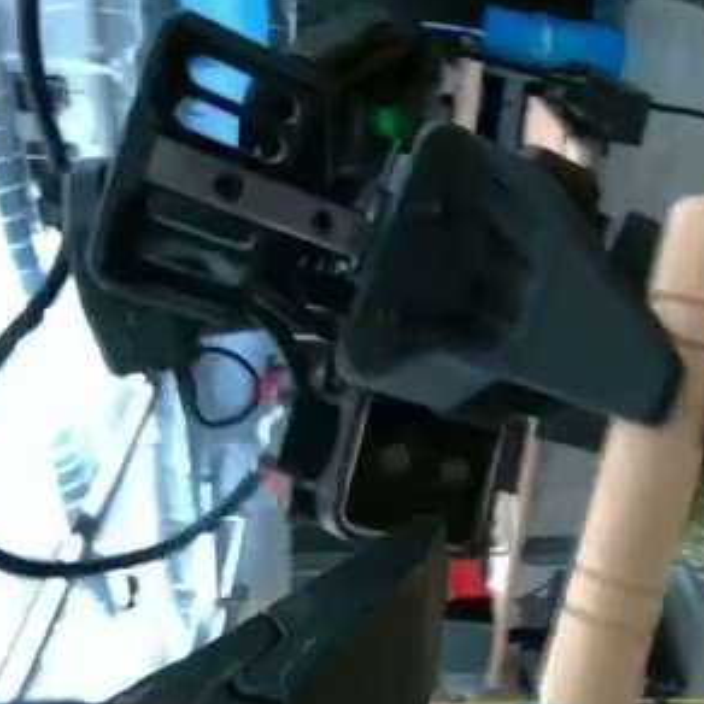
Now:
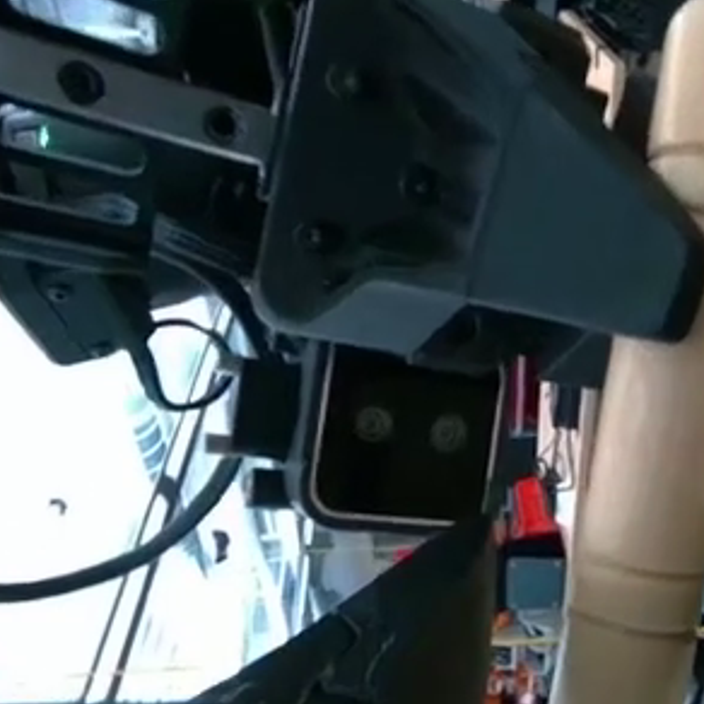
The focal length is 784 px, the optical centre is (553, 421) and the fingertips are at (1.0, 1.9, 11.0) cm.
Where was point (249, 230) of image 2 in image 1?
[334, 302]
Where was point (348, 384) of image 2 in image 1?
[379, 425]
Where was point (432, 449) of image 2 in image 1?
[439, 484]
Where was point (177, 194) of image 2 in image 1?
[274, 266]
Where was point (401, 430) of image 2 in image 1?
[416, 466]
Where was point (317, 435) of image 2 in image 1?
[350, 463]
